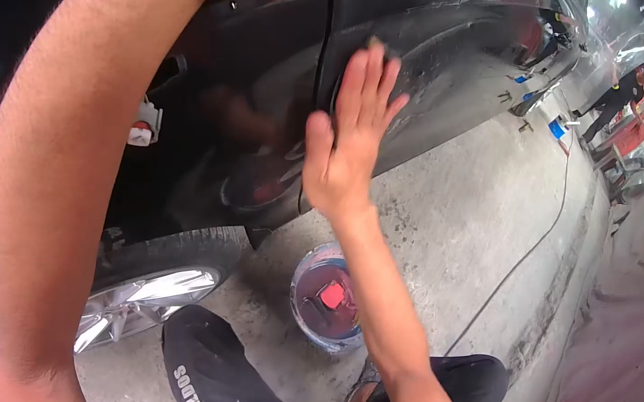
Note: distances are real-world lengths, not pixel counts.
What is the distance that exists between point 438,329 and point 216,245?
2.885ft

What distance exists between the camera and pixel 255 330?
755 mm

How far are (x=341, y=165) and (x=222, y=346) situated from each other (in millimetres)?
456

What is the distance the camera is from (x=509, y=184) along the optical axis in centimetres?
135.8

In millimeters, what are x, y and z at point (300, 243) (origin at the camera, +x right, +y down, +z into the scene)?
(-71, 141, 911)

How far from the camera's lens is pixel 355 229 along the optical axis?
0.31m

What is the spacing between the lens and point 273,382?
685 mm

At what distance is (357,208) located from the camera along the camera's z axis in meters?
0.31

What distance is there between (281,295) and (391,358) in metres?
0.58

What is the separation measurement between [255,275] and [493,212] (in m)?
1.17

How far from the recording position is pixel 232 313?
753 millimetres

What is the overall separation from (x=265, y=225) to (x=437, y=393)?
0.42 meters

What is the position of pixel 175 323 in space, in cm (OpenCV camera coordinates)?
(-30.8, 25.5, 48.6)

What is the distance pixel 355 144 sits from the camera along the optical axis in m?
0.27

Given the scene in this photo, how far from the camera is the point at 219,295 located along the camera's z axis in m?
0.76

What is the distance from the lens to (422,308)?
2.995ft

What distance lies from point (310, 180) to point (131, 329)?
68.0cm

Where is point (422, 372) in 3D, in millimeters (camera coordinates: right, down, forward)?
(130, 205, 279)
